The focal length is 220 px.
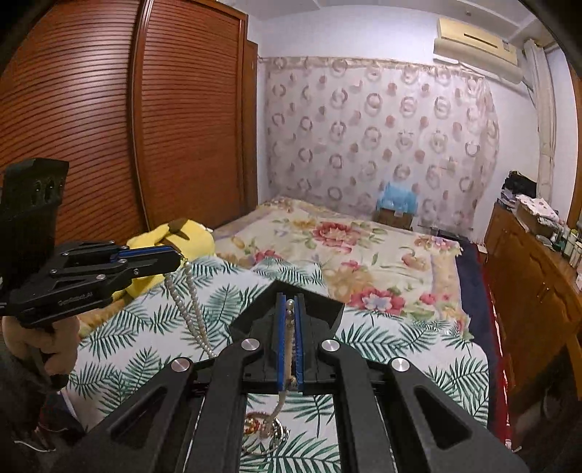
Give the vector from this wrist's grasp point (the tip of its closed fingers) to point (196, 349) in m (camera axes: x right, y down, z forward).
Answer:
(-0.152, 0.131, 0.185)

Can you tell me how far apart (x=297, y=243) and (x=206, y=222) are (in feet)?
1.78

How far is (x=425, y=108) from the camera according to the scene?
1.41 meters

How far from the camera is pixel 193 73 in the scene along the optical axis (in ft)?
2.61

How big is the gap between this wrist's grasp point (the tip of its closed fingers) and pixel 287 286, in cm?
25.0

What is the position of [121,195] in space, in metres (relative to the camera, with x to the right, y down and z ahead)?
(-0.714, -0.212, 0.739)

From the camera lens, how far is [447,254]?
1.07 m

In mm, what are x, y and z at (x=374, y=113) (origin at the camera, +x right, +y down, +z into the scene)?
(754, -1179, 1655)

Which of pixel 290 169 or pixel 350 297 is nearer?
pixel 350 297

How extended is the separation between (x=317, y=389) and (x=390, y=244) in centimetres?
123.1

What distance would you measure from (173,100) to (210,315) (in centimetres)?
97.2

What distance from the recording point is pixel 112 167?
25.86 inches

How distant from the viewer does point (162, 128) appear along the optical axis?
2.591 feet

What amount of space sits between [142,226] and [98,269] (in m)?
0.95

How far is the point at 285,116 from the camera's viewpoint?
2014 mm

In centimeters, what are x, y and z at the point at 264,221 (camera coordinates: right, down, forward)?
(-14.8, -14.4, 130.7)

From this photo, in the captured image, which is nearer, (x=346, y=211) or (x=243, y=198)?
(x=243, y=198)

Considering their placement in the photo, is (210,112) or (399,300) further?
(210,112)

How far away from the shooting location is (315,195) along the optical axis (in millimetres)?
2275

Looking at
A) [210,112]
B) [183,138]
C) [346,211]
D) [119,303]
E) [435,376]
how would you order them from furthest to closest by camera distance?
1. [346,211]
2. [210,112]
3. [183,138]
4. [119,303]
5. [435,376]

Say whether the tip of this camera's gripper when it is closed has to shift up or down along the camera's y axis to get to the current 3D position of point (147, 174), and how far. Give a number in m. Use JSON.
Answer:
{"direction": "up", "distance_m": 0.348}

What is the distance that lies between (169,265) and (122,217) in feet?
2.89

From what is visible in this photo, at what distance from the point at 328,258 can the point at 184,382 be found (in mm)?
1017

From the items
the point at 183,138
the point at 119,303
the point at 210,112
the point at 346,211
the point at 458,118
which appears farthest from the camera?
the point at 346,211

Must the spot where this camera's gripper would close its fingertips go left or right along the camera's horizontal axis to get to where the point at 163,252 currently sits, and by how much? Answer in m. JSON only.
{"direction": "left", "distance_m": 0.101}

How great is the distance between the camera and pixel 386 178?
74.34 inches

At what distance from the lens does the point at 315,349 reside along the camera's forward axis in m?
0.08
